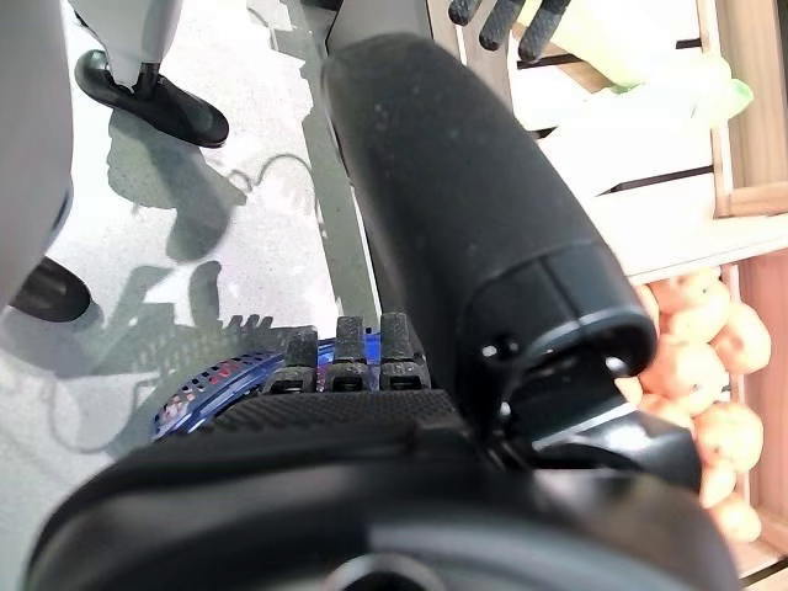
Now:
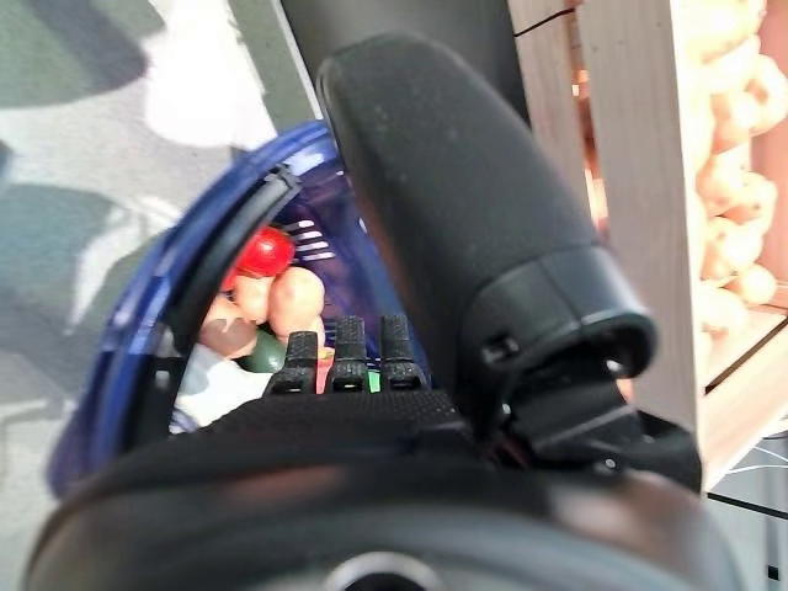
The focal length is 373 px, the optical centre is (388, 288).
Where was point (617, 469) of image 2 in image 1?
on the gripper
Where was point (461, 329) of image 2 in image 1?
on the gripper
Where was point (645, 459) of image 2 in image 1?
on the gripper
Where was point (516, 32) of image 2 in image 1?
hidden
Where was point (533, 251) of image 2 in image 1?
on the gripper
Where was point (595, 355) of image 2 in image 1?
on the gripper
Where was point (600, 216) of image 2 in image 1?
hidden
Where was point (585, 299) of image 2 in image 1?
on the gripper
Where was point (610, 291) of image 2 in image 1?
on the gripper
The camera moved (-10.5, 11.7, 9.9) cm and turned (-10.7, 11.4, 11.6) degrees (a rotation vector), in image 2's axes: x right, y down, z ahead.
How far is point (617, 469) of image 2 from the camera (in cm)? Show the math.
Same point in image 1: it moves with the camera, so can't triangulate
Depth by eye ≈ 5.6 cm
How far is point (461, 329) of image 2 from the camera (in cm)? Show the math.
Same point in image 1: it moves with the camera, so can't triangulate
Depth by eye ≈ 5.9 cm
